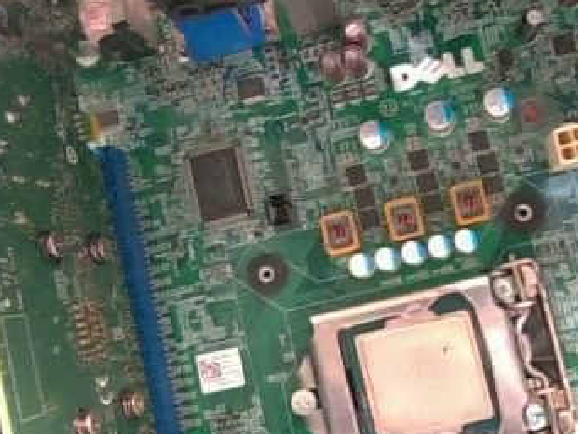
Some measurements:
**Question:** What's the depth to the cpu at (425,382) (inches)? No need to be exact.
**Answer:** 7

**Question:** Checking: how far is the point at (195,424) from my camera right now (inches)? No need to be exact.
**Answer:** 8

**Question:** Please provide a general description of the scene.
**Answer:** The photo shows a close view from above of a computer circuit board. A square processor sits in a metal socket frame towards the lower right, with chips, capacitors and a long expansion slot elsewhere on the board. Parts of several connectors are visible along the top edge.

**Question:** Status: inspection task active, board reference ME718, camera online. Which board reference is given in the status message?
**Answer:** The board reference given is ME718.

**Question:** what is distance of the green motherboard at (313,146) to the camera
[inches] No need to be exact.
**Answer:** 8

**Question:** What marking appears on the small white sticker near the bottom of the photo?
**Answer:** The sticker bears a square, dark-patterned code along with some small print.

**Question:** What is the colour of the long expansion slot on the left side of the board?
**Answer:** It is blue.

